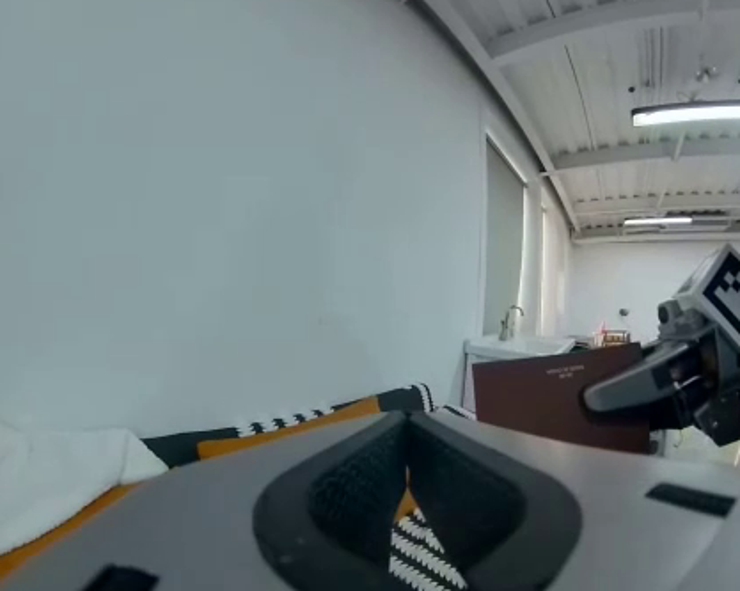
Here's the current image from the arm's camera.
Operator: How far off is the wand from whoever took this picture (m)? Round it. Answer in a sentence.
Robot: I don't see the wand anywhere in the frame.
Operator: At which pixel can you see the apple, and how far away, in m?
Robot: I don't see the apple anywhere in the frame.
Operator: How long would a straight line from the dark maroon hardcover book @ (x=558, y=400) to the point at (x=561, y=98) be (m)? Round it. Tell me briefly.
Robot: Close to 2.9 m.
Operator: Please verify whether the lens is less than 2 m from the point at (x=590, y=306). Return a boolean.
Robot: false
